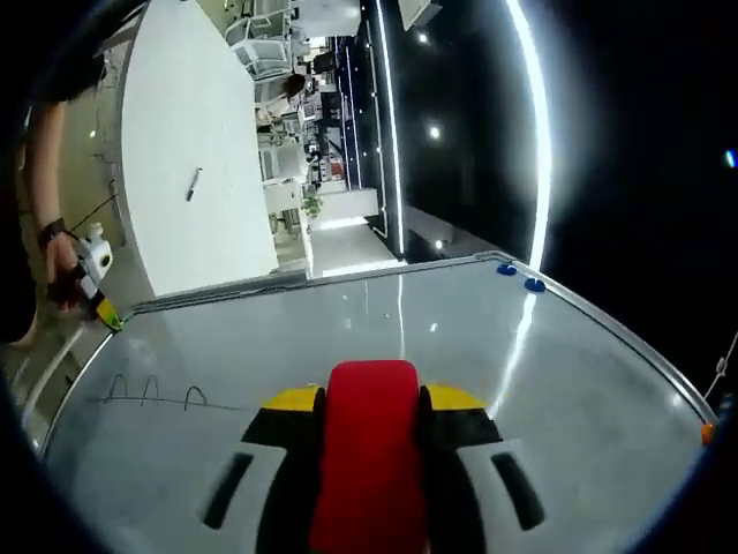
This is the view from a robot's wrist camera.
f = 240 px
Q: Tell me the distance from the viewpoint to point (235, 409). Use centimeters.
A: 12.2cm
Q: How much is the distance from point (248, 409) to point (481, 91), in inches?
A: 110.2in
